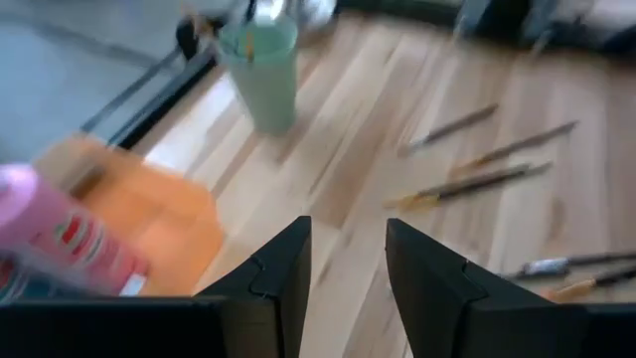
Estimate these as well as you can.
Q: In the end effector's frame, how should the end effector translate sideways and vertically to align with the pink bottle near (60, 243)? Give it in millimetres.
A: 177 millimetres to the left, then 51 millimetres down.
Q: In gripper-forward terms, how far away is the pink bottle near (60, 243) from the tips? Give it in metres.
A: Roughly 0.082 metres.
